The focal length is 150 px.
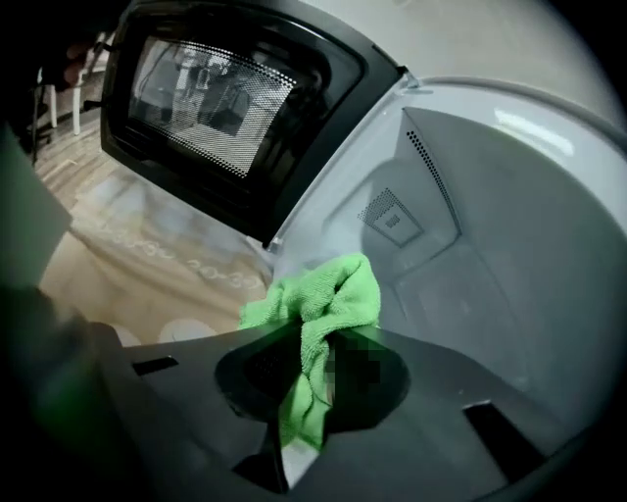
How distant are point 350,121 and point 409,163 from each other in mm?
66

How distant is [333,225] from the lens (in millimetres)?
195

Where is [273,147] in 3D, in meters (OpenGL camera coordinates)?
(-0.039, 0.095, -0.121)

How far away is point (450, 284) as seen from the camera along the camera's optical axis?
0.21 metres

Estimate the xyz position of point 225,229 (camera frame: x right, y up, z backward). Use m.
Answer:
(-0.116, 0.024, -0.176)

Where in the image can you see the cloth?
(329,295)

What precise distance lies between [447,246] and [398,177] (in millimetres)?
184

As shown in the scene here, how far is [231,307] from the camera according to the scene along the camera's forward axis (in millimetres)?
136

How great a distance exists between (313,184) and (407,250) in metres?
0.22

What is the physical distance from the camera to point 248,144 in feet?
0.40

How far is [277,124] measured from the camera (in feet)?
0.35

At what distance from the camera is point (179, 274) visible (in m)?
0.12

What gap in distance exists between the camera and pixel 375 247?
0.797 ft

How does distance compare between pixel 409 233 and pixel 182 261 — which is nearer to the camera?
pixel 182 261

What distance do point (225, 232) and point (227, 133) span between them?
0.12 metres

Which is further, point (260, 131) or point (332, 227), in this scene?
point (332, 227)

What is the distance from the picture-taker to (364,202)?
176 mm
